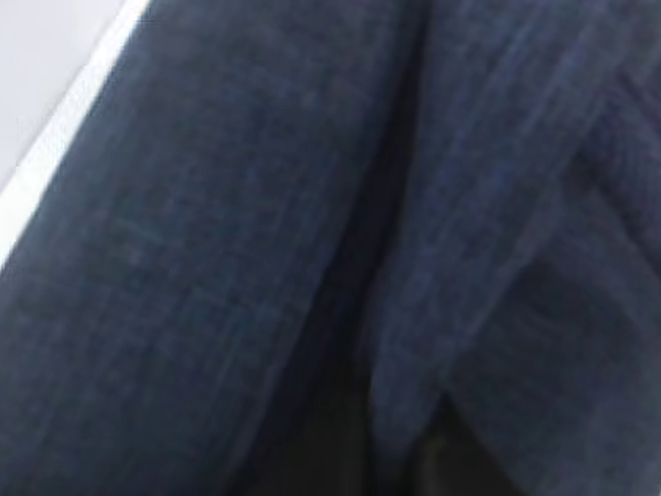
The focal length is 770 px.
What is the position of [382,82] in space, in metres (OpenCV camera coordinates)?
(0.008, -0.026, 0.119)

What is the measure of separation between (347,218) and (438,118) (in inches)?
0.82

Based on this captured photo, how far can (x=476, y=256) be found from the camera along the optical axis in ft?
0.357

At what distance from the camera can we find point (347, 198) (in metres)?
0.119

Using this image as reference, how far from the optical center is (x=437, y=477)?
0.279 feet

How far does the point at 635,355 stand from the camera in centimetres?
12.8

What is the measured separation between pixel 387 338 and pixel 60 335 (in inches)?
1.78

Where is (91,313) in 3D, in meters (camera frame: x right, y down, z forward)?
(-0.033, 0.009, 0.111)

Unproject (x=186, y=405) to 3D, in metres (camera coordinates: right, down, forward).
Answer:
(-0.021, 0.022, 0.113)

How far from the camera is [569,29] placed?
10.9 cm

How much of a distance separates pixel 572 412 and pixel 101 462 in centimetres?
7.1

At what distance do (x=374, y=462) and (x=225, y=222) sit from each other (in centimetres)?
4.1

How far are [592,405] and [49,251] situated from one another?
0.087 m

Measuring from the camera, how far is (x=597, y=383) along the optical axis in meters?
0.125

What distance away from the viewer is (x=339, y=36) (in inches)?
4.66

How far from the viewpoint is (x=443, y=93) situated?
0.368 feet

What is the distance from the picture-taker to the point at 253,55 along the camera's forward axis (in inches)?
4.59
